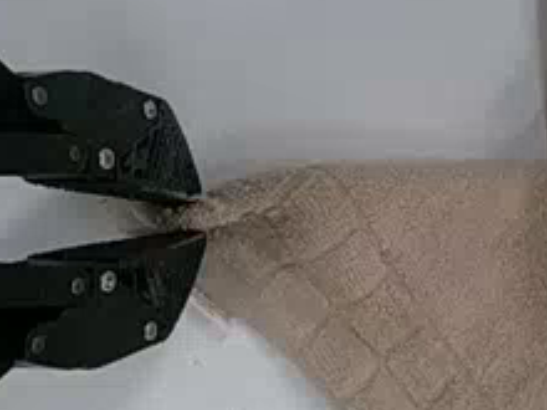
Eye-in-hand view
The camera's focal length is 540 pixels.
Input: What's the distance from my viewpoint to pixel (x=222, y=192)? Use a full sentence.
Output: The z-distance from the camera to pixel (x=222, y=192) is 20.7 centimeters.
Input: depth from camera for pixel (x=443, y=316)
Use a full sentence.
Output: Pixel (x=443, y=316) sits 23.2 centimeters from the camera.
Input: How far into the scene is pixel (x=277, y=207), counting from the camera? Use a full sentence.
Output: Relative to the camera, pixel (x=277, y=207) sits at a depth of 21.4 centimeters.
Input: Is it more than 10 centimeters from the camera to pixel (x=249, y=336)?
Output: Yes
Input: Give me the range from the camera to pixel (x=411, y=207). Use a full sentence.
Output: From where the picture was taken, pixel (x=411, y=207) is about 22.5 centimeters away.
